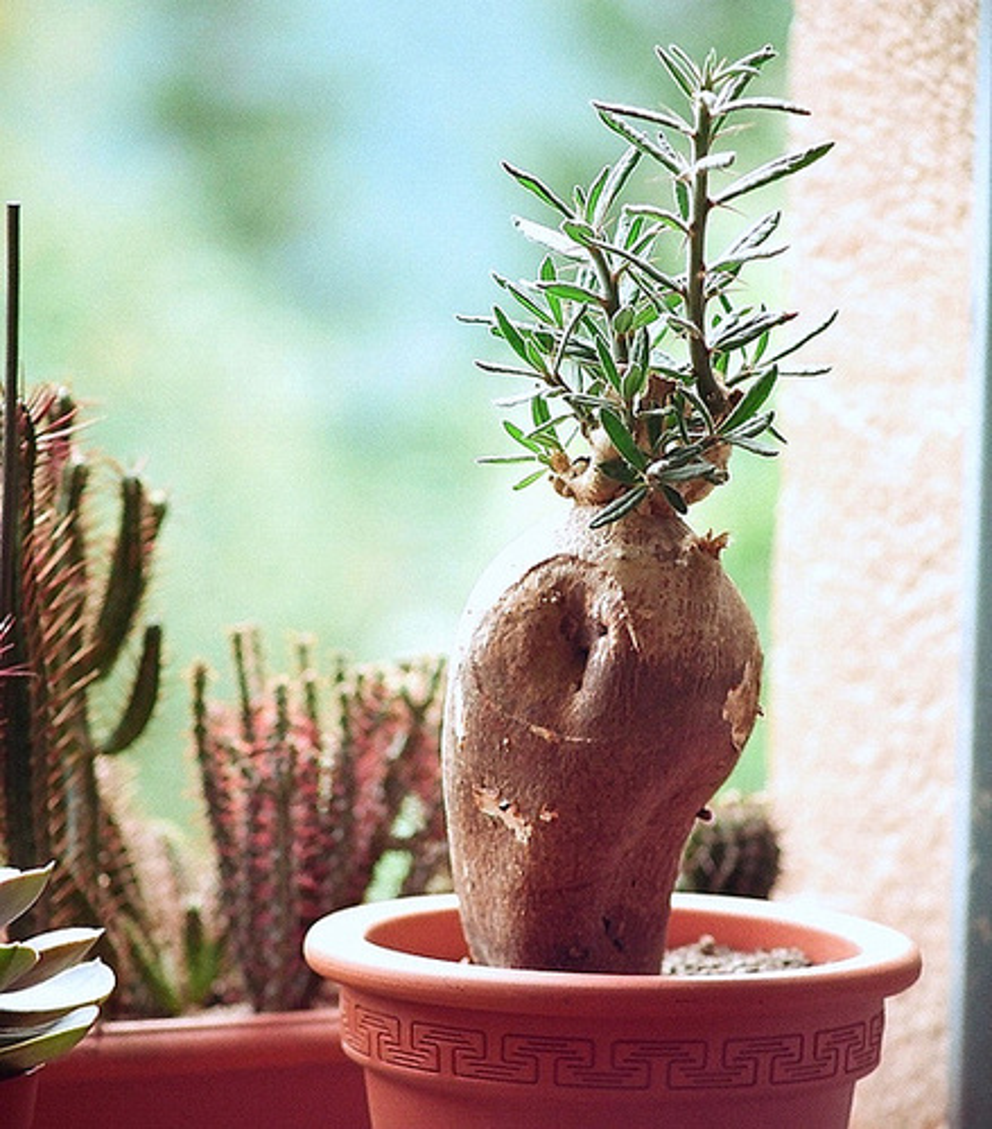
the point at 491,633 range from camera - 56.5 cm.
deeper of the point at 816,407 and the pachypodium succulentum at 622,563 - The point at 816,407.
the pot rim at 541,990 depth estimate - 52.5 cm.
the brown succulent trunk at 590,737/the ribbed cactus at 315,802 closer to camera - The brown succulent trunk.
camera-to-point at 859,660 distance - 83.2 cm.
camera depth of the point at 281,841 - 70.9 cm.
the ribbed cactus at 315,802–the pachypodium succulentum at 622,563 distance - 20.8 cm.
